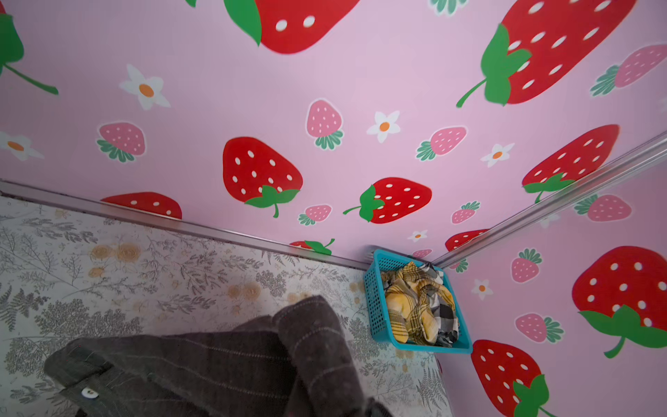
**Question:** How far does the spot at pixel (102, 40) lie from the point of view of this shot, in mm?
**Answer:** 303 mm

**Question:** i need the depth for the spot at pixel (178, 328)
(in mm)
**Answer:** 453 mm

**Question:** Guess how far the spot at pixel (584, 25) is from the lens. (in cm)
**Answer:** 33.4 cm

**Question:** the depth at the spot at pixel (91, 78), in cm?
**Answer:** 33.4 cm

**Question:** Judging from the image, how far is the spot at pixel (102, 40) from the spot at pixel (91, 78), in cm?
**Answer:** 6.2 cm

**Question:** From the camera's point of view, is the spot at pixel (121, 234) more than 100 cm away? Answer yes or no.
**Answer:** no

